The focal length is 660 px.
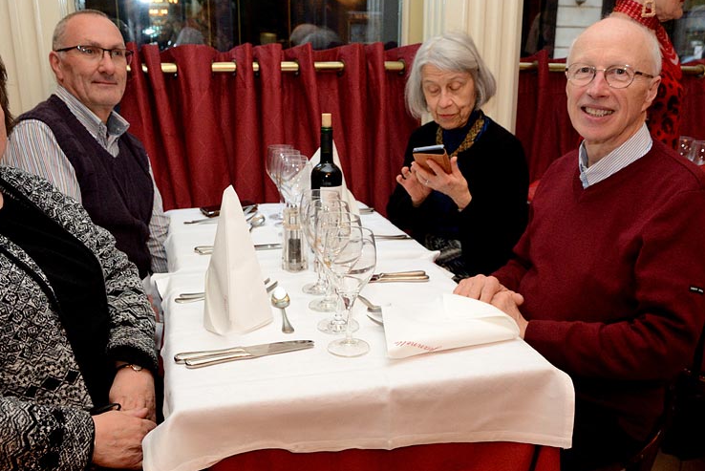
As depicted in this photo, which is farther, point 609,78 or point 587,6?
point 587,6

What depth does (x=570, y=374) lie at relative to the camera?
1.50 metres

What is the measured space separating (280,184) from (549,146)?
180 cm

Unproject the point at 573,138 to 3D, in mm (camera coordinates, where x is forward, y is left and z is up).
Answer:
(3400, -1144, 502)

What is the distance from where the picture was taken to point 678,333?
135 cm

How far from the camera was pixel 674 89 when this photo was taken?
2452 millimetres

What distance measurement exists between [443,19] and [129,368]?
7.53 ft

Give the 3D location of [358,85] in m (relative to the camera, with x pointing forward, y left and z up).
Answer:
(3.03, -0.03, 0.68)

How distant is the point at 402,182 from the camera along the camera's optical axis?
2.32 m

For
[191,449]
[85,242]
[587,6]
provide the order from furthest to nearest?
[587,6] > [85,242] > [191,449]

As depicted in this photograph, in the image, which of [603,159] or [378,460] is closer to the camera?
[378,460]

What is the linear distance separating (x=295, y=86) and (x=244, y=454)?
218 centimetres

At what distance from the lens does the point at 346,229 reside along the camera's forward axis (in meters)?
1.24

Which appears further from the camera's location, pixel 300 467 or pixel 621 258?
pixel 621 258

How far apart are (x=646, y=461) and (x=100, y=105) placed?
2.00 metres

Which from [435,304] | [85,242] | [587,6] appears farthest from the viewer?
[587,6]

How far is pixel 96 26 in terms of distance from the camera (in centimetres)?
227

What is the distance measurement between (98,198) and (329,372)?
1.27 meters

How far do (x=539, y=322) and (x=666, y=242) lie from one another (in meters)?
0.31

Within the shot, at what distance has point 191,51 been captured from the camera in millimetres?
2811

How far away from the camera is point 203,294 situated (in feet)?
5.04

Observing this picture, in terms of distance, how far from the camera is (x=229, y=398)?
3.54ft

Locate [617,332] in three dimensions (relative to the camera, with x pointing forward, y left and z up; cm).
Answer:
(138, -57, -21)
